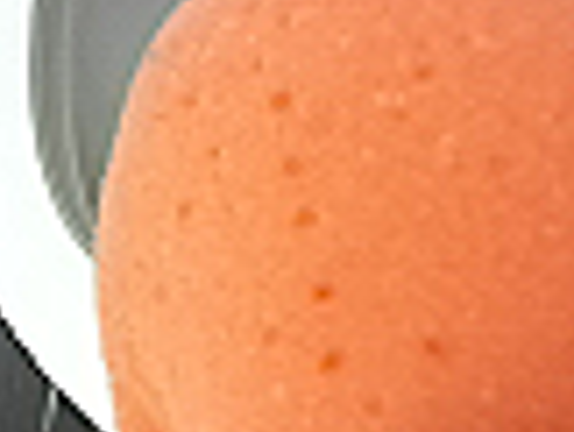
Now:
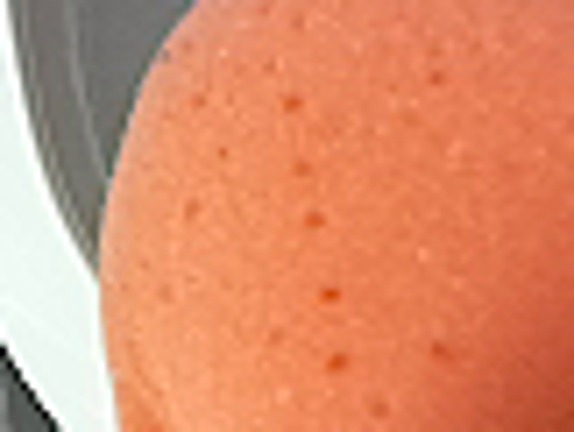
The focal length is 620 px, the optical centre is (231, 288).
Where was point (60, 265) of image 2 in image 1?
[33, 202]
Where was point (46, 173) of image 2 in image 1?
[34, 135]
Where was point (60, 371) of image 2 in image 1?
[16, 278]
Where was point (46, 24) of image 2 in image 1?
[52, 27]
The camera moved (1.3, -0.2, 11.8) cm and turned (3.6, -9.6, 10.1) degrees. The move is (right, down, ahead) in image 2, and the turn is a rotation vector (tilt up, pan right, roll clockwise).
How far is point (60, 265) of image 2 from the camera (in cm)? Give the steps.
Same point in image 1: (33, 202)
Lens distortion: small
With the camera's turn undone = (33, 202) rotated by (-3.6, 9.6, -10.1) degrees = (135, 269)
Shift in x = 135 − 60 = 75 px
Pixels from centre = 135 − 231 = -96 px
Depth = (focal length × move right − pixels from centre × move ahead) / shift = (620 × 1.3 − (-96) × 11.8) / 75 = (806 − (-1132.8)) / 75 = 1938.8 / 75 = 25.9 cm
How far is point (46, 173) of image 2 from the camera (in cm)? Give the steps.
Same point in image 1: (34, 135)
Lens distortion: small
With the camera's turn undone = (34, 135) rotated by (-3.6, 9.6, -10.1) degrees = (126, 207)
Shift in x = 126 − 46 = 80 px
Pixels from centre = 126 − 231 = -105 px
Depth = (focal length × move right − pixels from centre × move ahead) / shift = (620 × 1.3 − (-105) × 11.8) / 80 = (806 − (-1239)) / 80 = 2045 / 80 = 25.6 cm
